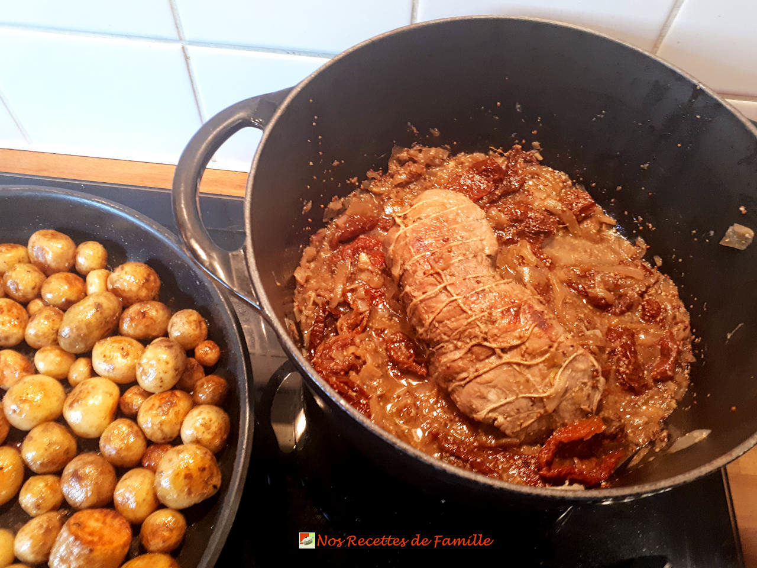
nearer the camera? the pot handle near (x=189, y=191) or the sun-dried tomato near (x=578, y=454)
pot handle

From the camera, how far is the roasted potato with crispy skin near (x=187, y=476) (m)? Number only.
0.325

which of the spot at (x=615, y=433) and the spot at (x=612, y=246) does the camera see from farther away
spot at (x=612, y=246)

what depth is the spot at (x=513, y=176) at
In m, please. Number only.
0.459

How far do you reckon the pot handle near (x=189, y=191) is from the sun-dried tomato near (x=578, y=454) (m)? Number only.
0.269

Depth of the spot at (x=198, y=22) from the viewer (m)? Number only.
0.388

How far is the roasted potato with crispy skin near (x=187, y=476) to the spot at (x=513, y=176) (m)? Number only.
0.312

